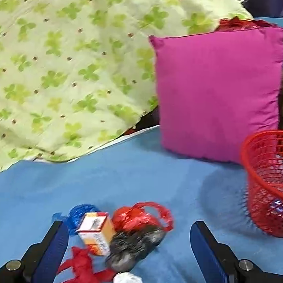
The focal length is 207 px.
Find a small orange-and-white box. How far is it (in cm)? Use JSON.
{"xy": [95, 231], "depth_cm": 34.9}
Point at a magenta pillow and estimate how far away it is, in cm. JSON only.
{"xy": [218, 94], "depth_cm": 43.3}
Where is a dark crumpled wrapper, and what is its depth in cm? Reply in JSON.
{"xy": [133, 247], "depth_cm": 33.7}
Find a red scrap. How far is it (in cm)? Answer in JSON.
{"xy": [84, 276], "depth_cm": 32.4}
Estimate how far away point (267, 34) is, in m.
0.309
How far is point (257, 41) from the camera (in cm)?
33.0
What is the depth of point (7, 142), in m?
0.933
